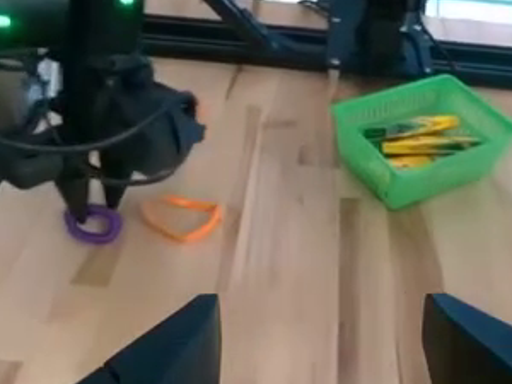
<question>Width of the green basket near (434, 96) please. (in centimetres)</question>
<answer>roughly 15.8 cm</answer>
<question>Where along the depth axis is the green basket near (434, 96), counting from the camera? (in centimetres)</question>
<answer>roughly 58.9 cm</answer>
